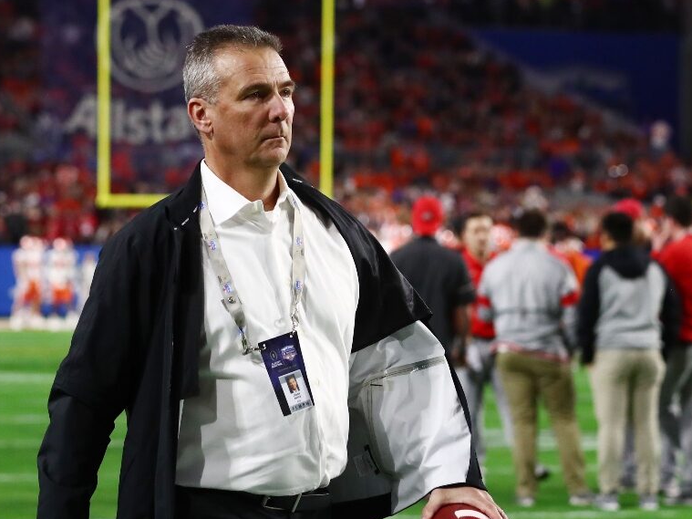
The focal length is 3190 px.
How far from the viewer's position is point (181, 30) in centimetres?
3614

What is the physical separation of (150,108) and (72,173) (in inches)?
1444

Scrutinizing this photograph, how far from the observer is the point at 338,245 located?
23.5 feet

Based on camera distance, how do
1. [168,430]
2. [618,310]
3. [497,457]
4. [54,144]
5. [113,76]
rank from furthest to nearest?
[54,144] > [113,76] > [497,457] > [618,310] > [168,430]

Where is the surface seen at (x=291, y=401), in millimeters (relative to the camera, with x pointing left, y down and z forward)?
(114, 295, 6625)

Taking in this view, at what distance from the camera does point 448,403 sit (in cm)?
707

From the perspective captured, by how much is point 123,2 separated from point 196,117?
97.3 ft

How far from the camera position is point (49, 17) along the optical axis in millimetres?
40774

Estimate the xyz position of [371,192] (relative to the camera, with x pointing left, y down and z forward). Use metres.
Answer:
(-0.57, -1.50, 71.07)

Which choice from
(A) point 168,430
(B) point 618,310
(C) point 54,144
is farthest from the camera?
(C) point 54,144

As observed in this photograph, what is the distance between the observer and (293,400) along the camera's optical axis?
6625mm

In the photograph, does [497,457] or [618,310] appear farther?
[497,457]

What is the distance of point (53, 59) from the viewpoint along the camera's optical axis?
1581 inches

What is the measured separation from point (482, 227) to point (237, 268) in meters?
16.5

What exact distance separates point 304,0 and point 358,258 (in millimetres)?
51022

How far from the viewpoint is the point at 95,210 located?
6964 cm

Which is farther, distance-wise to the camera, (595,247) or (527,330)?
(595,247)

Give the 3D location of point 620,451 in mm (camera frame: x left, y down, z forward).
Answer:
(-1630, 1143, 18971)

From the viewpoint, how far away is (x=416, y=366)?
7.13m

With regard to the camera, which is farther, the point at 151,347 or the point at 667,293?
the point at 667,293

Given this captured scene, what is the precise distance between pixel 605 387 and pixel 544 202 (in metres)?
50.6

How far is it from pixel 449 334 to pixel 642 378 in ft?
6.15

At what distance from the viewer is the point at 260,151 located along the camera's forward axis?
6819 mm
